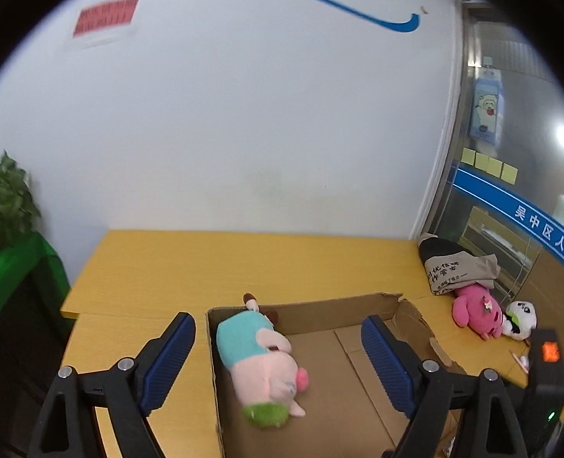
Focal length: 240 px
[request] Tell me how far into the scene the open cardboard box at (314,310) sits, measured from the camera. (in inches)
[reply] About 17.4 inches
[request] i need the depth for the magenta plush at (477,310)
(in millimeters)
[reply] About 510 millimeters
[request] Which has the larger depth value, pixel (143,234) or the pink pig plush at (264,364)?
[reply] Pixel (143,234)
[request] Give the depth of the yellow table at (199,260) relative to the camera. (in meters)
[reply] About 0.626 meters
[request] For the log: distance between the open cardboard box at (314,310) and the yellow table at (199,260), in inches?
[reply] About 14.0 inches
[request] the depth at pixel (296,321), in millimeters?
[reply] About 437 millimeters
